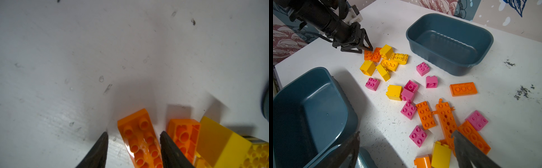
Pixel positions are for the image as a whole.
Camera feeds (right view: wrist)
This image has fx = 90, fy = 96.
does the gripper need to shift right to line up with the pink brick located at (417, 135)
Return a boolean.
true
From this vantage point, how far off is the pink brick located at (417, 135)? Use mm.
219
